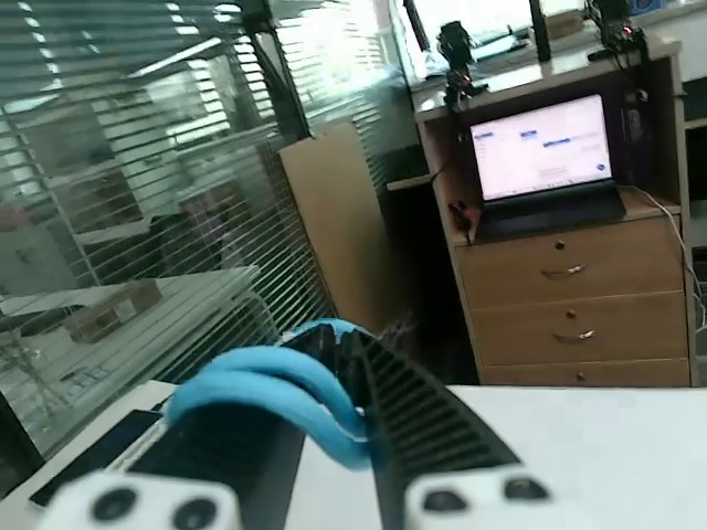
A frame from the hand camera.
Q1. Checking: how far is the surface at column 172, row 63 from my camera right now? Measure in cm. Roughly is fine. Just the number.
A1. 94

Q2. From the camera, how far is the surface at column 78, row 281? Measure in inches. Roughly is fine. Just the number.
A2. 30

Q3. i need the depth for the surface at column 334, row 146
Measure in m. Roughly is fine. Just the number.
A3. 1.33

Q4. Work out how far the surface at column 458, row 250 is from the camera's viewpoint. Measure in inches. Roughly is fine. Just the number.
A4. 49

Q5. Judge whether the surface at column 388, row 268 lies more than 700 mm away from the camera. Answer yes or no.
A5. yes

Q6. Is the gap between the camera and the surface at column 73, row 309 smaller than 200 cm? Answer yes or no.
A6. yes

